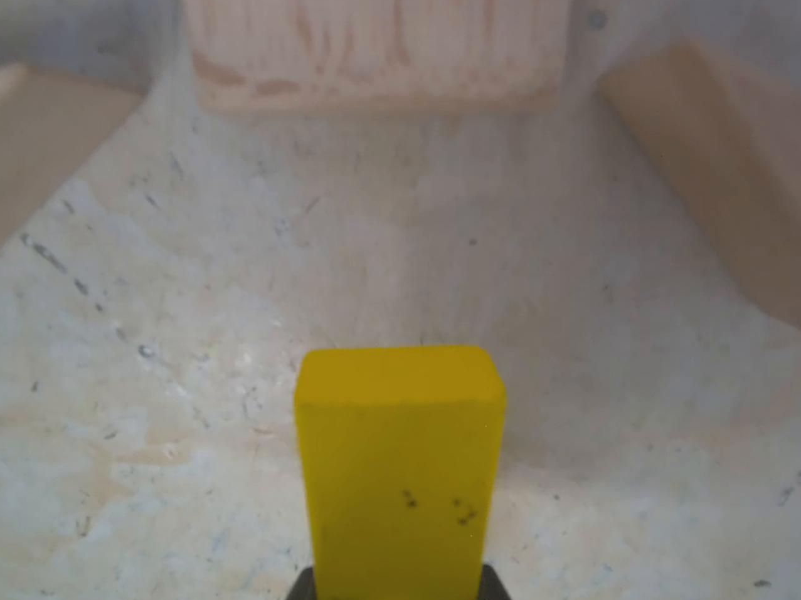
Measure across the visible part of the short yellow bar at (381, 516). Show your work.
True size ~ 2.8 cm
Opposite edges: (308, 516), (488, 516)
Size in pixels = 488 - 308 = 180 px
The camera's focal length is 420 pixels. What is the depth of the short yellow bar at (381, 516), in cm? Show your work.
Distance from the camera = focal length * true size / size in pixels = 420 * 2.8 / 180 = 6.5 cm
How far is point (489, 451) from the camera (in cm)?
6.3
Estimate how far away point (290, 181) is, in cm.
8.5
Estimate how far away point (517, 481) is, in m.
0.11
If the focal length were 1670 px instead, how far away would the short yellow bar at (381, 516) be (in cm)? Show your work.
Distance from the camera = focal length * true size / size in pixels = 1670 * 2.8 / 180 = 26.0 cm
